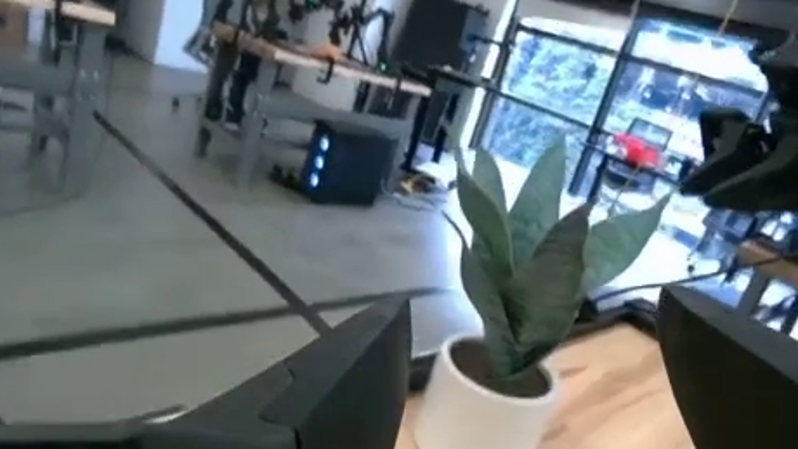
How far is the potted plant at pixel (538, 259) in front of your fingers, counting only the direction they point (mm)?
Answer: ~207 millimetres
Is the potted plant rightward of where the gripper currently is? (Y/N)
Answer: Y
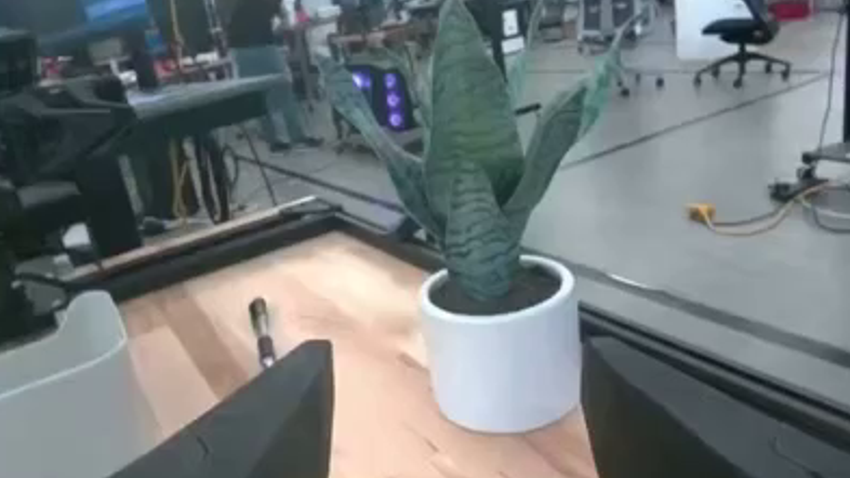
How far is the pale plastic tray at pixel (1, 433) in front of your fingers, counting only the direction they point (mm)?
Answer: ~247 millimetres
Is the pale plastic tray rightward of where the gripper currently is? (Y/N)
Answer: N
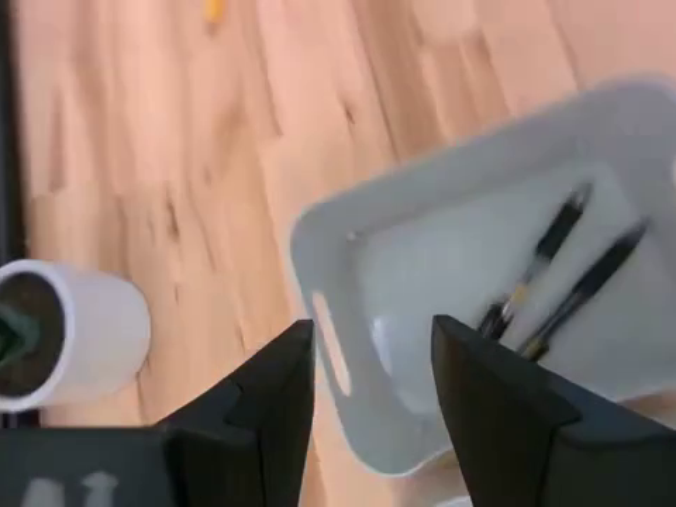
How far is the black pen at pixel (535, 347) in front of your fingers, counting only the direction they point (mm)?
Answer: ~134 millimetres
Is the pencil tray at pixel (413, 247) rightward of where the gripper currently is? (Y/N)
Answer: Y
